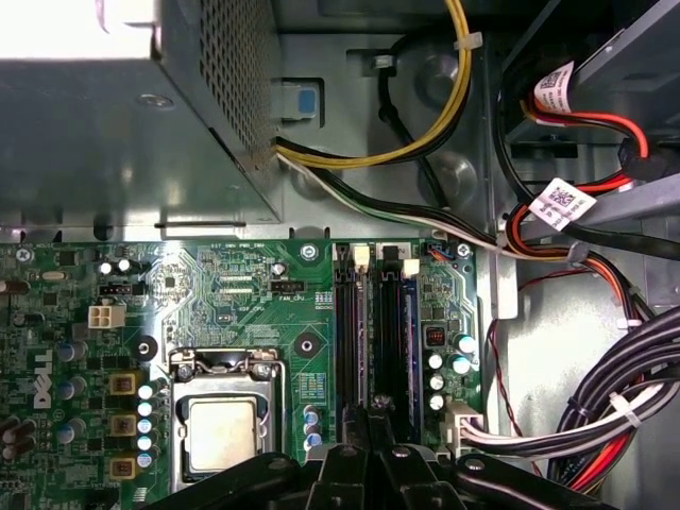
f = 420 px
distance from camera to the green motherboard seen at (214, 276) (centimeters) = 19.6
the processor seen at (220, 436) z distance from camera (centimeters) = 18.5
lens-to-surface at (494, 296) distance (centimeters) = 20.4
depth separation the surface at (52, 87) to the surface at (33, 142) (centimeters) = 2.4
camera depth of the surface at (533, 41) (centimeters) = 17.6
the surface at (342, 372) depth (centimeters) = 18.6
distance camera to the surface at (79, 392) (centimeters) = 19.0
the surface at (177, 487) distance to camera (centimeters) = 18.3
